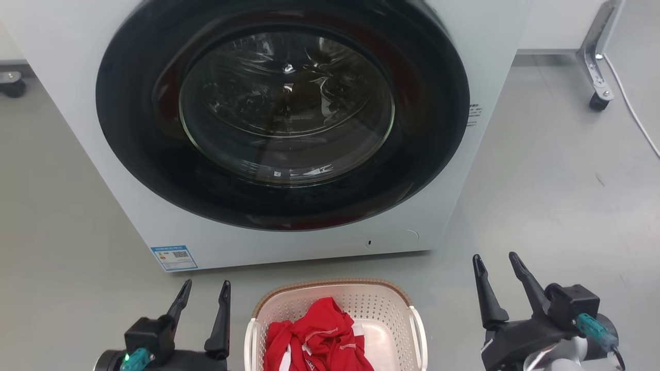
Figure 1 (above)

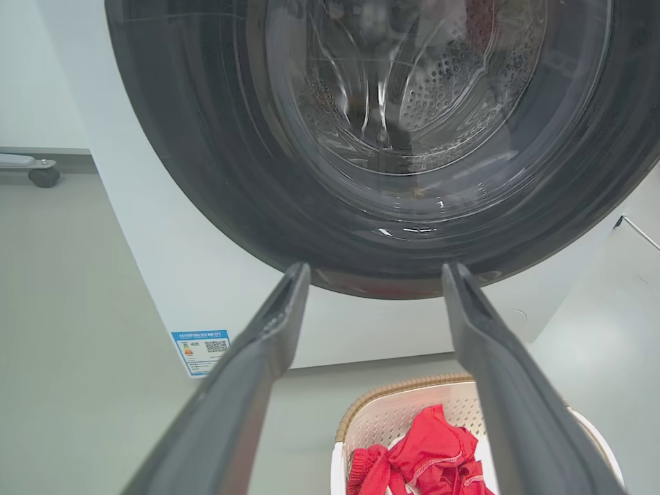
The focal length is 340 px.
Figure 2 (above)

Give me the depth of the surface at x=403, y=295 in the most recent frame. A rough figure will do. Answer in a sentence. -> The distance from the camera to the surface at x=403, y=295 in the most recent frame is 0.41 m.
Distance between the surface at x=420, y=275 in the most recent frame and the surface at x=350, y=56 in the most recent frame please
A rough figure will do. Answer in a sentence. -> The surface at x=350, y=56 in the most recent frame lies at a distance from the surface at x=420, y=275 in the most recent frame of about 0.24 m.
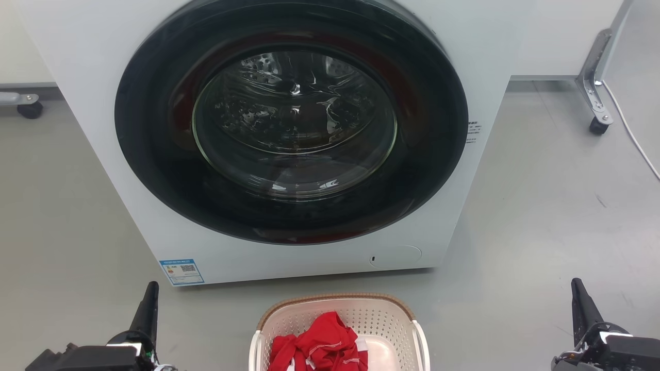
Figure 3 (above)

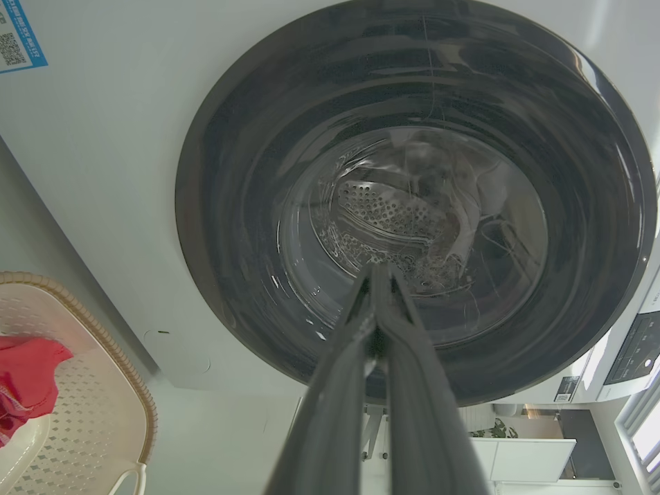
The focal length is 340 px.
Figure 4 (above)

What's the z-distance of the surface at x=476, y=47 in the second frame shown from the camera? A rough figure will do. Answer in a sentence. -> The distance between the lens and the surface at x=476, y=47 in the second frame shown is 0.32 m.
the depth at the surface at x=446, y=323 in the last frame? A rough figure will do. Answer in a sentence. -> The camera is separated from the surface at x=446, y=323 in the last frame by 0.45 m.
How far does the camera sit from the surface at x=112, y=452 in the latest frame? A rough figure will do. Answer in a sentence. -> The surface at x=112, y=452 in the latest frame appears at a camera distance of 0.45 m.
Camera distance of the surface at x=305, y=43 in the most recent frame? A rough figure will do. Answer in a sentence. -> Judging by eye, the surface at x=305, y=43 in the most recent frame is 0.28 m from the camera.
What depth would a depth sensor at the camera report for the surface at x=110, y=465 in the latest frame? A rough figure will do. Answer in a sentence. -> The photo places the surface at x=110, y=465 in the latest frame at a depth of 0.45 m.
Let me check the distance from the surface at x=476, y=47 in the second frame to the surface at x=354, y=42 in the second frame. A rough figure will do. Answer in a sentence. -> The surface at x=476, y=47 in the second frame and the surface at x=354, y=42 in the second frame are 0.12 m apart.
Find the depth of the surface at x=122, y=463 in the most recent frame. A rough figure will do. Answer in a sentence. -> From the lens, the surface at x=122, y=463 in the most recent frame is about 0.45 m away.
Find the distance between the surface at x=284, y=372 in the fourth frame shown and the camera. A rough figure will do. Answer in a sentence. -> The estimated depth of the surface at x=284, y=372 in the fourth frame shown from the camera is 0.49 m.
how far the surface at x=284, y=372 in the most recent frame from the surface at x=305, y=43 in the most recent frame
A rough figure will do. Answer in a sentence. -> A straight line from the surface at x=284, y=372 in the most recent frame to the surface at x=305, y=43 in the most recent frame would be 0.41 m long.
